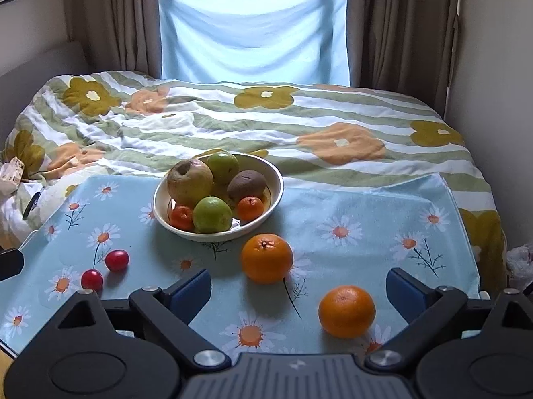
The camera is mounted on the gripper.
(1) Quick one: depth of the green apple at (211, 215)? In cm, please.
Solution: 37.1 cm.
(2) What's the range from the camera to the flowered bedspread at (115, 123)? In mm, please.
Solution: 1096 mm.
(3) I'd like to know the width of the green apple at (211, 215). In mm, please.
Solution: 52 mm.
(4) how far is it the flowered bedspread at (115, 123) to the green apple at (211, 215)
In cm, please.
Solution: 105.0 cm.
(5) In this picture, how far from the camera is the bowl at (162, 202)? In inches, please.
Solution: 16.9 in.
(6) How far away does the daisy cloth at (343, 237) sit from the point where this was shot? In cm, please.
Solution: 40.9 cm.
